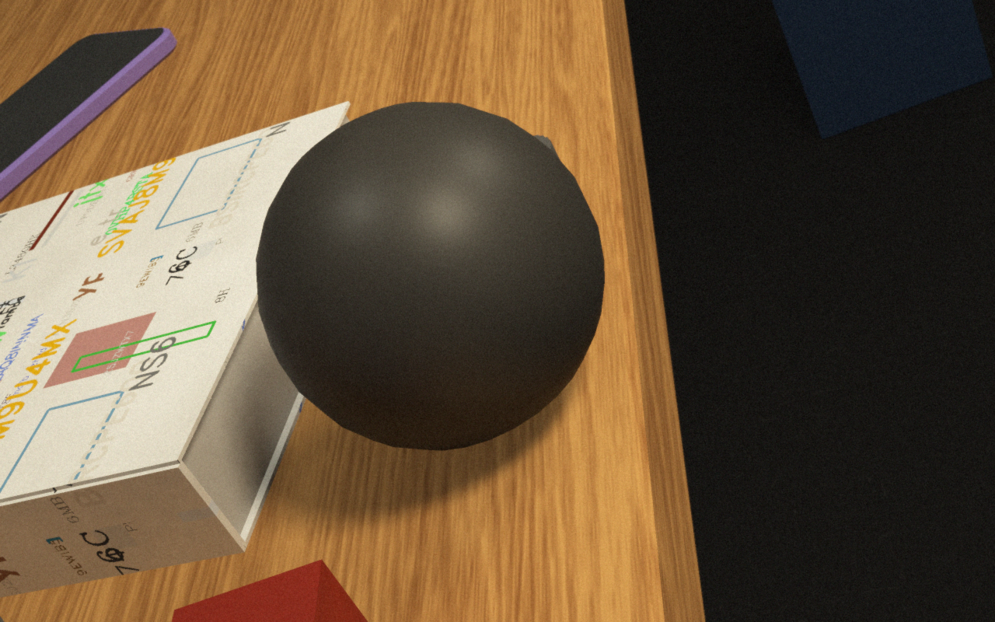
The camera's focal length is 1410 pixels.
[INFO] straight-line distance the spot at column 164, row 38 to the ball at column 430, row 275: 35.0 centimeters
[INFO] larger camera distance the spot at column 845, row 206 or the spot at column 440, row 356: the spot at column 845, row 206
[INFO] 3D dist the spot at column 357, row 402 to the spot at column 845, row 206: 165.6 centimeters
[INFO] Distance (the spot at column 751, row 88, the spot at column 476, row 135): 197.8 centimeters
[INFO] the spot at column 751, row 88 camera depth: 216.5 centimeters
[INFO] distance to the spot at column 164, row 38 minus distance to the spot at column 476, row 135: 30.1 centimeters
[INFO] the ball at column 430, row 275 camera distance: 23.9 centimeters
[INFO] the spot at column 277, row 142 depth value: 37.3 centimeters
